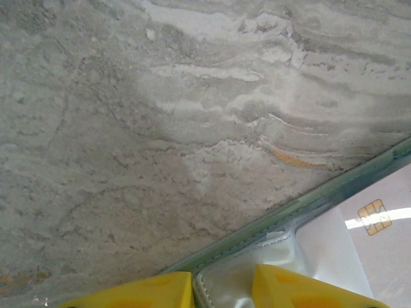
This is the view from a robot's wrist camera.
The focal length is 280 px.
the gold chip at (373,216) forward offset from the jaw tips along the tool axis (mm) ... 21
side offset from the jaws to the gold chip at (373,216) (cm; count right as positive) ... 5.7
